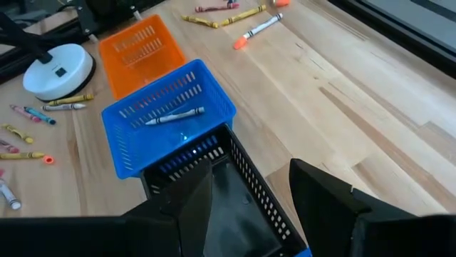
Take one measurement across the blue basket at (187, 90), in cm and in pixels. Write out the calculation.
True size ≈ 15.1 cm
Edge pixels: (110, 147), (221, 88)
Size in the image = sqrt((221 - 110)^2 + (147 - 88)^2) = 126 px
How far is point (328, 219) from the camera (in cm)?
7.1
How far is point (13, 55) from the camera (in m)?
0.497
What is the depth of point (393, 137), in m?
0.275
